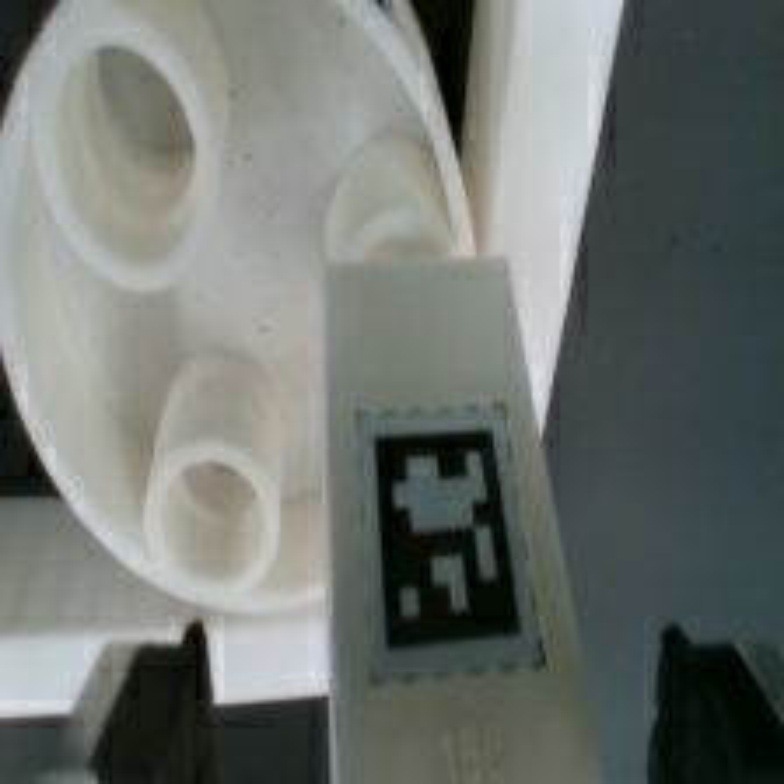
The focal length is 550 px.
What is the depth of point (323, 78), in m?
0.122
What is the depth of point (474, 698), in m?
0.077
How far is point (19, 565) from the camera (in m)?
0.161
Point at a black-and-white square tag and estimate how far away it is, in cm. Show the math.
Pixel: (446, 544)
Edge pixels: (369, 546), (523, 538)
Span in the image = √((523 - 369)² + (546 - 538)²) = 154 px
Actual span ≈ 2.4 cm
Distance = focal length · actual span / span in the image = 550 · 2.4 / 154 = 8.6 cm
